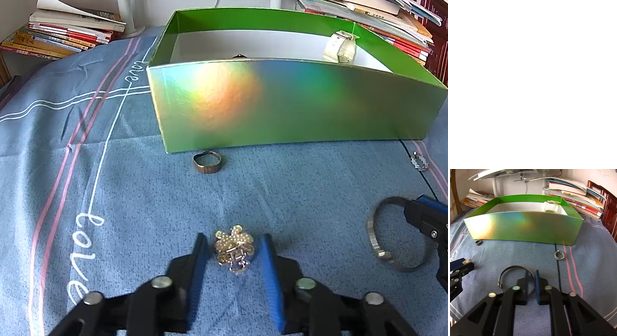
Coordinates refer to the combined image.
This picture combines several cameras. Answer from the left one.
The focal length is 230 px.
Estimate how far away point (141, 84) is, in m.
0.24
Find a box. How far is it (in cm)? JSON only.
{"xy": [292, 104], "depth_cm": 14.8}
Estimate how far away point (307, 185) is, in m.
0.16
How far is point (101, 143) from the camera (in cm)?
18.2
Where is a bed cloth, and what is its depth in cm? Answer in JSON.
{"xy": [143, 206], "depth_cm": 14.5}
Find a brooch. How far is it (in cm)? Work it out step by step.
Location: (233, 249)
Endpoints: (228, 232), (242, 272)
Size in the image = sqrt((242 - 228)^2 + (272 - 232)^2) = 42 px
Real size ≈ 2.4 cm
Distance = focal length * real size / size in the image = 230 * 2.4 / 42 = 13.1 cm
